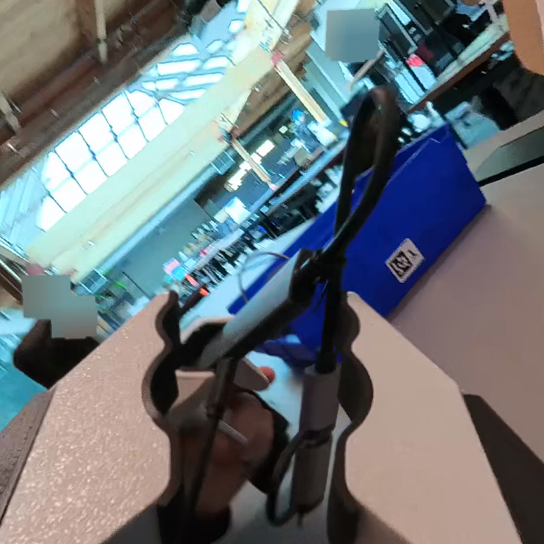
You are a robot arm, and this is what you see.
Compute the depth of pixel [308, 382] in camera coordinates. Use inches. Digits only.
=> 6.3
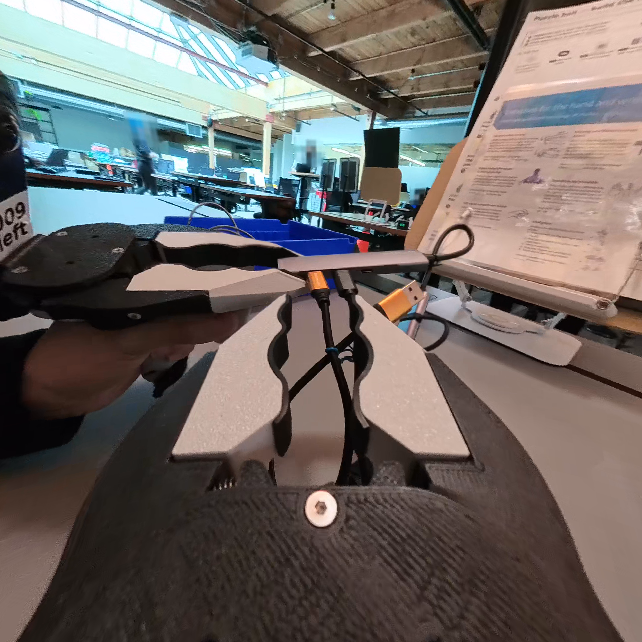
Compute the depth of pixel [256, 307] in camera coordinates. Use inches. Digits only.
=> 12.8
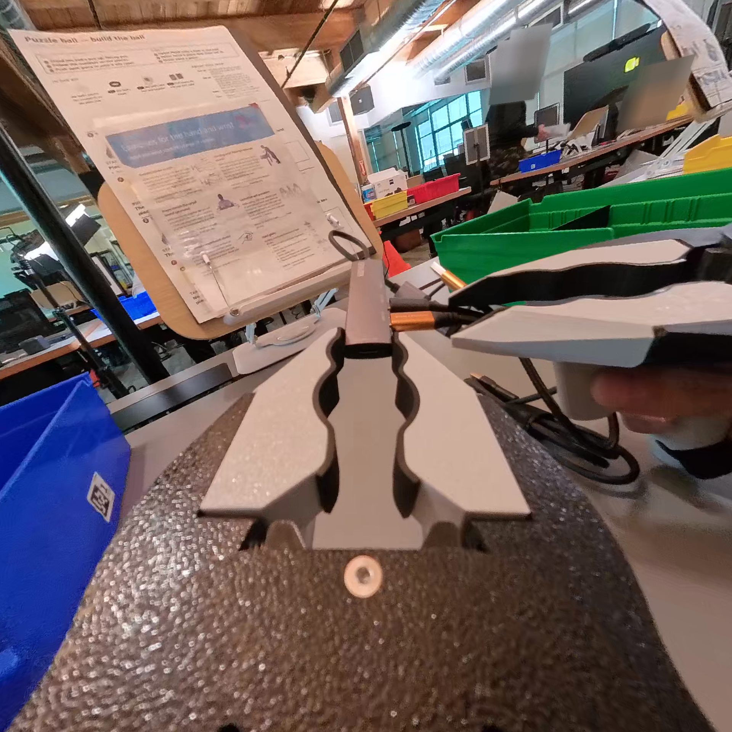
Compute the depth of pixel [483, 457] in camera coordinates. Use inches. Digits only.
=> 3.0
